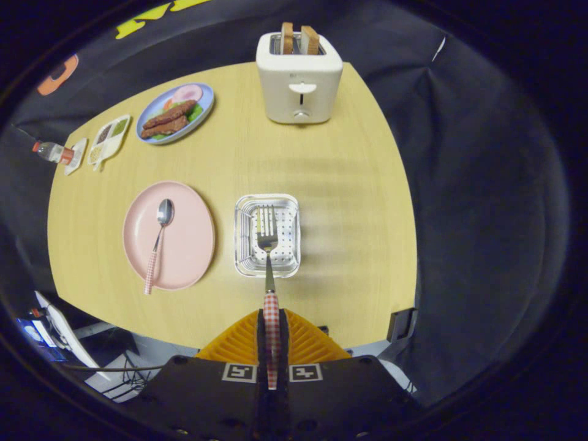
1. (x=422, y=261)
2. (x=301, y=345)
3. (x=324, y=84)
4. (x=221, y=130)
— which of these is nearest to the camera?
(x=301, y=345)

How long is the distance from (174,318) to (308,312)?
25.8cm

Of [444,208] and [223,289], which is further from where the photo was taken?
[444,208]

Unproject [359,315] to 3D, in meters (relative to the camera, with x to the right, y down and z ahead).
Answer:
(0.119, 0.191, 0.297)

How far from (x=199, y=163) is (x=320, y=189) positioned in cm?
22.8

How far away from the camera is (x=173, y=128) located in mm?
294

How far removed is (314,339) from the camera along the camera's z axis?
0.293ft

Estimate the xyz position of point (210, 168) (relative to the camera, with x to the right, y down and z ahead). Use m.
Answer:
(-0.151, -0.111, 0.327)

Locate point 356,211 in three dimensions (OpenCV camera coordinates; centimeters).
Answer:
(10.6, -1.9, 32.4)

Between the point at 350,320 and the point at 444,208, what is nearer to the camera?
the point at 350,320

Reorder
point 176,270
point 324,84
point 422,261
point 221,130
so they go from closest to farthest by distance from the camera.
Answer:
point 324,84 < point 176,270 < point 221,130 < point 422,261

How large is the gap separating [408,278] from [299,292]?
0.671ft

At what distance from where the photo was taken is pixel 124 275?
28.8cm

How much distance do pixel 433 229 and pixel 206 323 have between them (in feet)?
1.78

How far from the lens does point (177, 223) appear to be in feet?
1.00

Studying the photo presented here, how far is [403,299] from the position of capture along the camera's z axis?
11.87 inches

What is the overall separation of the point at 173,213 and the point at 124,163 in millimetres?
239

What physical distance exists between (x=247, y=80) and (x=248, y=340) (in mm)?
561

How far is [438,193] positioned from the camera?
0.42 meters

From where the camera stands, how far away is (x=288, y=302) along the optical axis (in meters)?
0.30

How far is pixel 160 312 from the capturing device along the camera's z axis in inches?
11.17

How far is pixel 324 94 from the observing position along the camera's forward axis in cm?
24.0

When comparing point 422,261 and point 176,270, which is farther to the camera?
point 422,261
